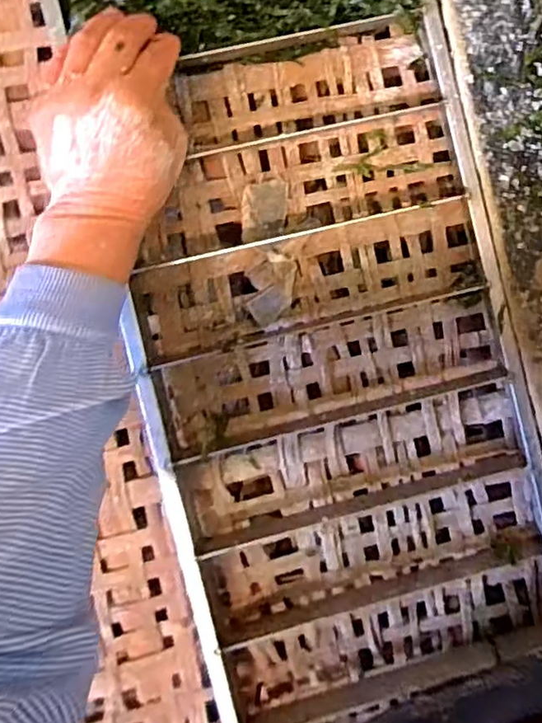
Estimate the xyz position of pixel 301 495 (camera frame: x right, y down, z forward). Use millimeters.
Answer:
(28, 82, 444)

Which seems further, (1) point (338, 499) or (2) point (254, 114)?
(1) point (338, 499)

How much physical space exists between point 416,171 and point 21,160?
0.864ft

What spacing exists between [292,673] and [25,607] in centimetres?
25.3

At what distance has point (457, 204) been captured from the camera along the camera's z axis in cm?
36.3

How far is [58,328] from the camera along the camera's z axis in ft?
1.029

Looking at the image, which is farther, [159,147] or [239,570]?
[239,570]

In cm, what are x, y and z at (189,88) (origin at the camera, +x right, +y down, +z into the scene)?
(-5.7, -18.6, 36.7)

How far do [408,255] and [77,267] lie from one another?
20.6 centimetres

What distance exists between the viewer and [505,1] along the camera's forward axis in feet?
0.953

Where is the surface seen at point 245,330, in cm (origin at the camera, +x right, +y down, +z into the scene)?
(-1.4, -2.8, 41.3)

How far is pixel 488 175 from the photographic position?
330 mm

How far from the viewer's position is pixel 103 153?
31.6 centimetres

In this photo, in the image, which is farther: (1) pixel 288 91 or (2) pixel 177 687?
(2) pixel 177 687

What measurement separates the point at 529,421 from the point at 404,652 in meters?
0.195

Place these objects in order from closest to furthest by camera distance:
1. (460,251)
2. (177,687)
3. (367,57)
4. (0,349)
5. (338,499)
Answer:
1. (0,349)
2. (367,57)
3. (460,251)
4. (338,499)
5. (177,687)

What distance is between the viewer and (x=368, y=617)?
0.469 metres

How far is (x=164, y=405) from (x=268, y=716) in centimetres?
22.8

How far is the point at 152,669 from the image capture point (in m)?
0.489

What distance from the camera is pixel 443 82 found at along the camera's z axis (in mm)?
320

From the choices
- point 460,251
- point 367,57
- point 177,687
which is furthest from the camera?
point 177,687

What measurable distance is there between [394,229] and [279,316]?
10.0cm

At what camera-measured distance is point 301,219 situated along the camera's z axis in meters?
0.386
